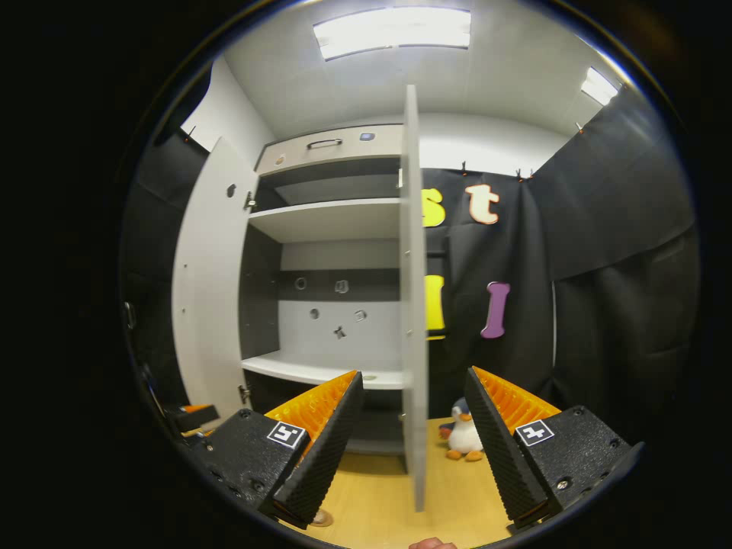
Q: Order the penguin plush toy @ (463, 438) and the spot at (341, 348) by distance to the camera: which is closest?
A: penguin plush toy @ (463, 438)
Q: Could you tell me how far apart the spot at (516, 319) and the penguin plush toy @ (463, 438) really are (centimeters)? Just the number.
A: 74.2
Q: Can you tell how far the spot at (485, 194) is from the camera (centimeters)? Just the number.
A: 105.1
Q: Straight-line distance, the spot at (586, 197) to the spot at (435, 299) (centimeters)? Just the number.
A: 93.8
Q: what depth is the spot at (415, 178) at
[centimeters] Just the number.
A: 26.6
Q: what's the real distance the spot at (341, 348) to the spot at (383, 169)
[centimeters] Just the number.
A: 67.3
